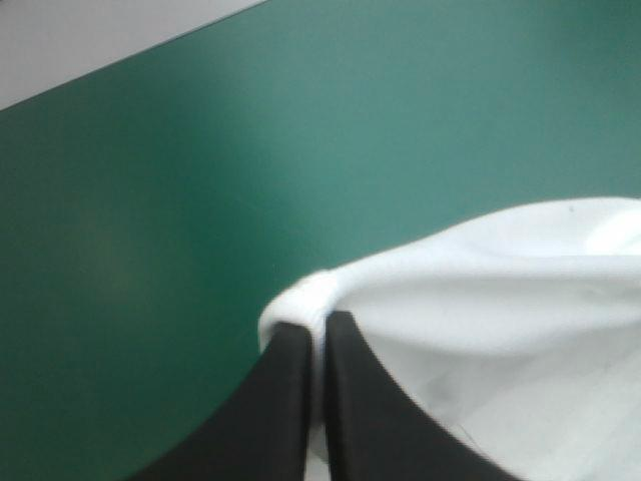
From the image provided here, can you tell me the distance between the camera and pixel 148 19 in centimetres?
55.1

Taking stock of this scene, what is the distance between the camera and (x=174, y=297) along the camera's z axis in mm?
447

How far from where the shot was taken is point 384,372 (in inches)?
3.47

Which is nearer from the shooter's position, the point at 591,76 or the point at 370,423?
the point at 370,423

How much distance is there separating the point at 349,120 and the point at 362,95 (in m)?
0.03

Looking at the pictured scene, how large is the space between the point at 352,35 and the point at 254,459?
1.706ft

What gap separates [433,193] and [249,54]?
25.3cm

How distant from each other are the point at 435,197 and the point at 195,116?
0.849ft

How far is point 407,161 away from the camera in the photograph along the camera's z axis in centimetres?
46.3

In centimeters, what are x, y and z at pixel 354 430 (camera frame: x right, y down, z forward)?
(0.5, 3.0, 7.0)

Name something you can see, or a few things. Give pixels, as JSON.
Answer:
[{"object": "T-shirt", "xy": [481, 291]}]

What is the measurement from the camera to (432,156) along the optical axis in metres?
0.46

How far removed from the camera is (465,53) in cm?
50.0

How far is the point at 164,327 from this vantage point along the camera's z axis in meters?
0.44

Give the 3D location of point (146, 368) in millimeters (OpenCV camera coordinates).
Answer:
(-145, 131, 427)

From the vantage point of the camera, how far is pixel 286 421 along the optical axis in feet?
0.24

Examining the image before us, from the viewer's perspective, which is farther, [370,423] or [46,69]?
[46,69]
